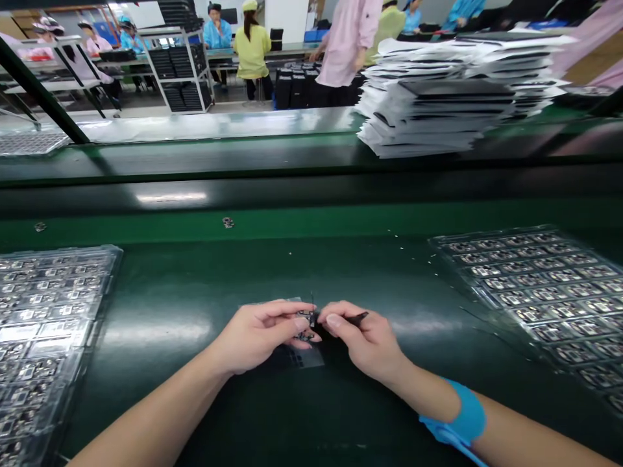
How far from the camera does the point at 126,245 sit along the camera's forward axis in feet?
1.163

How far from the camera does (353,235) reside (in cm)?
49.4

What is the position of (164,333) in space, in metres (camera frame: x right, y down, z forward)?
(-0.220, 0.205, 0.268)

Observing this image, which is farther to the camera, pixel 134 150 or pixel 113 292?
pixel 134 150

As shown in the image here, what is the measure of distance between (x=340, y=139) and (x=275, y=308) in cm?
84.9

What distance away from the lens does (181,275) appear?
1.110ft

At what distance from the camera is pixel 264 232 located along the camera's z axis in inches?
17.93

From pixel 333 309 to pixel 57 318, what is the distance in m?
0.424

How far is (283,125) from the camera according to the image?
268.2cm

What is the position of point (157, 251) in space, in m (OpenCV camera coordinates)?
(-0.316, 0.050, 0.363)

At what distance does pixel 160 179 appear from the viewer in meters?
0.547

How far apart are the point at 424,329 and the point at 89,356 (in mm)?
503

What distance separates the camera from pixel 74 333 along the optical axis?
0.707 feet

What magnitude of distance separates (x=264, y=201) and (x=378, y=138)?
46.3 centimetres

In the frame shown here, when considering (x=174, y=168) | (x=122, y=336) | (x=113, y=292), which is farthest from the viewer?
(x=174, y=168)

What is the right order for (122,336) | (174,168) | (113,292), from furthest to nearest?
(174,168)
(113,292)
(122,336)

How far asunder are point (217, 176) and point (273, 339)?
23.92 inches

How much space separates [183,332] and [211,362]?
0.118 m

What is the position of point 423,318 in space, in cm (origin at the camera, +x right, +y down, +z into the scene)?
(16.7, 17.9, 38.7)

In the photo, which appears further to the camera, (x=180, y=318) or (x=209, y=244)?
(x=209, y=244)

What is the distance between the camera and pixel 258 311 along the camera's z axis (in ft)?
0.774

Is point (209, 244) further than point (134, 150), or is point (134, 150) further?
point (134, 150)

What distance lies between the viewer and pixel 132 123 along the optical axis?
2.612 ft
